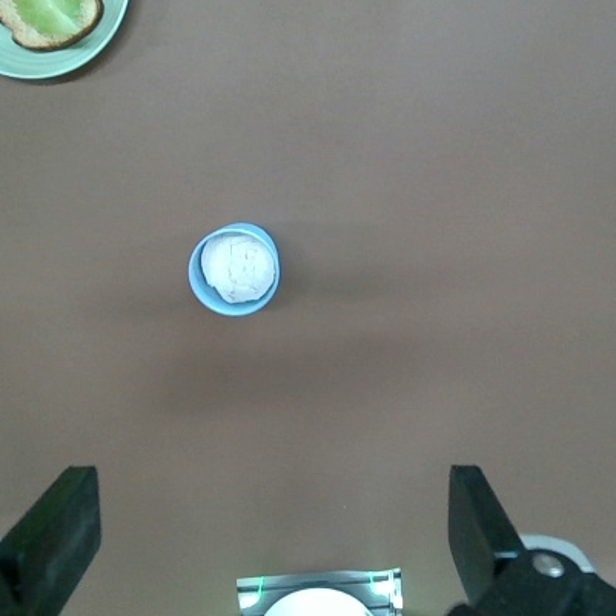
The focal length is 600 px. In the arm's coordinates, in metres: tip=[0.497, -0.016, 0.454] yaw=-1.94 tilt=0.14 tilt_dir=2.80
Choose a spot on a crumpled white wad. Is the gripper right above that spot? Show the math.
Crumpled white wad: pixel (237, 263)
Where the gripper would land: (301, 213)
Offset right in the image: about -0.061 m
Offset up in the image: about -0.037 m
Image right, in the arm's axes = (cos(yaw), sin(yaw)) = (cos(-1.94), sin(-1.94)) = (-0.361, -0.933)
Image up, in the arm's axes = (-sin(yaw), cos(yaw)) = (0.933, -0.361)
Move = offset right * image right + offset up * image up = -0.061 * (-0.361, -0.933) + (-0.037) * (0.933, -0.361) = (-0.013, 0.070) m
Target = tip + move = (0.497, -0.016) + (-0.013, 0.070) = (0.484, 0.054) m
Distance to move = sqrt((-0.013)^2 + 0.070^2) = 0.071 m
Lined up (within 0.02 m)? 0.071 >= 0.02, so no
